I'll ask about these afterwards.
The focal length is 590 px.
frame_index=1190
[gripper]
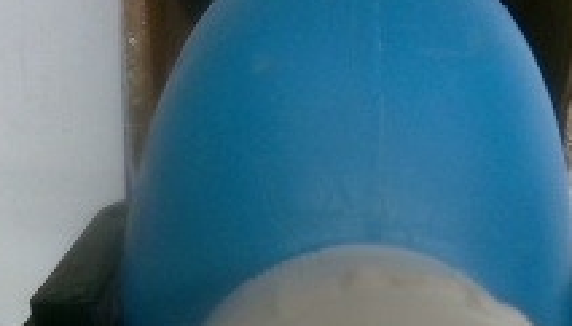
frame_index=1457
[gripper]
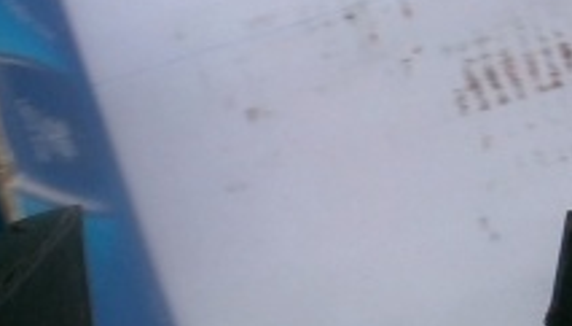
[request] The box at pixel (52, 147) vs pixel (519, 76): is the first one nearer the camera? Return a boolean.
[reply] True
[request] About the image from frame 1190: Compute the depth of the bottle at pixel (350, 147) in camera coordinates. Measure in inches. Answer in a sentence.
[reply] The bottle at pixel (350, 147) sits 2.7 in from the camera.
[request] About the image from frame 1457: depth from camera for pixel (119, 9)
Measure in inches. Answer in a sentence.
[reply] Pixel (119, 9) has a depth from the camera of 12.6 in.
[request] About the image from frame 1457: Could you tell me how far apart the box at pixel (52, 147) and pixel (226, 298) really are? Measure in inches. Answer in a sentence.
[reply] A straight line from the box at pixel (52, 147) to pixel (226, 298) would be 6.0 in long.
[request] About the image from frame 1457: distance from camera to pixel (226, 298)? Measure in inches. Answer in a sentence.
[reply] The image puts pixel (226, 298) at a depth of 12.7 in.
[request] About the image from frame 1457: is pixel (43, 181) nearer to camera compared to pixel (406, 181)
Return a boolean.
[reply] True
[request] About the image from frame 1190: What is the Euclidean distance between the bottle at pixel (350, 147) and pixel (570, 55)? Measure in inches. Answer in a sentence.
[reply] The distance of the bottle at pixel (350, 147) from pixel (570, 55) is about 3.3 in.
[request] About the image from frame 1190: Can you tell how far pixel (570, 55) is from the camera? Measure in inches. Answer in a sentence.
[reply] The distance between the lens and pixel (570, 55) is 5.1 in.
